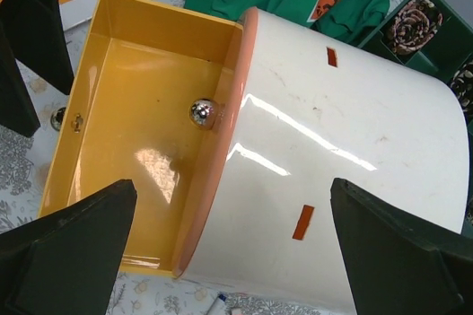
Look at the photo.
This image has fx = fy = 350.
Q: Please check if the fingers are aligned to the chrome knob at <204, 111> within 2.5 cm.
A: no
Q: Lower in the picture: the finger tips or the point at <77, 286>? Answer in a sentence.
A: In the picture, the point at <77, 286> appears lower than the finger tips.
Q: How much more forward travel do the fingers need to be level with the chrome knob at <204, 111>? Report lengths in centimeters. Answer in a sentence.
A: For the fingertips to be even with the chrome knob at <204, 111>, the arm must advance 8.8 cm.
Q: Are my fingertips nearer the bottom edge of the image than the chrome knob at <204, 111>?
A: Yes.
